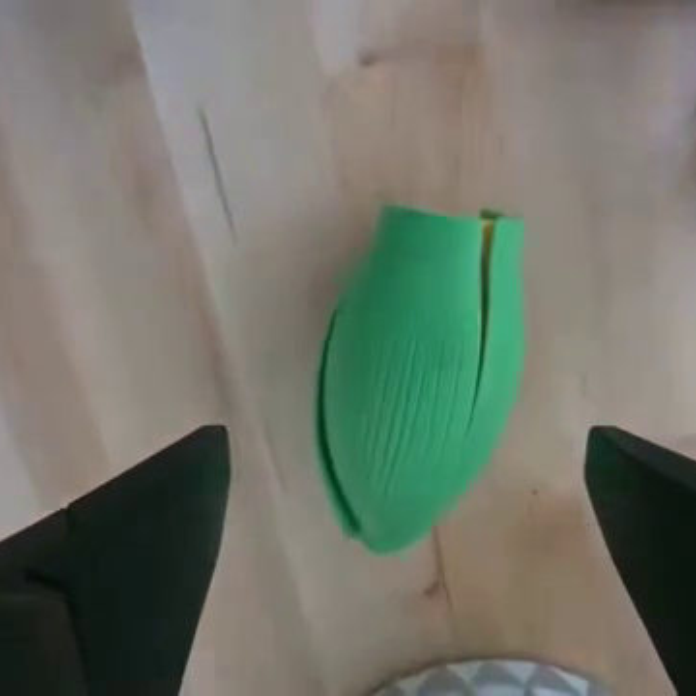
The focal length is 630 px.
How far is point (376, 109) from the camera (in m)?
0.170
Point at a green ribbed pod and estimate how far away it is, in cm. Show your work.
Position in the image: (420, 401)
Edges: (396, 550), (441, 214)
Apparent span = √((441 − 396)² + (550 − 214)²) = 339 px
Actual span ≈ 8.0 cm
Distance from the camera = focal length × actual span / apparent span = 630 × 8.0 / 339 = 14.9 cm
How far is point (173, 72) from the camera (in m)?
0.170
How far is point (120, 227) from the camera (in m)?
0.178
